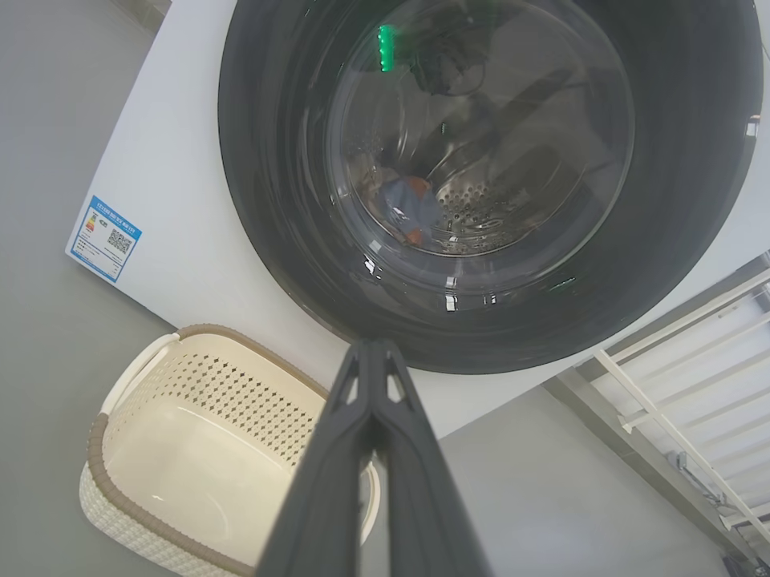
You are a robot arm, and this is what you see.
In camera coordinates, the small blue label has a depth of 489 millimetres.
The physical width of the small blue label comes out to 72 millimetres.
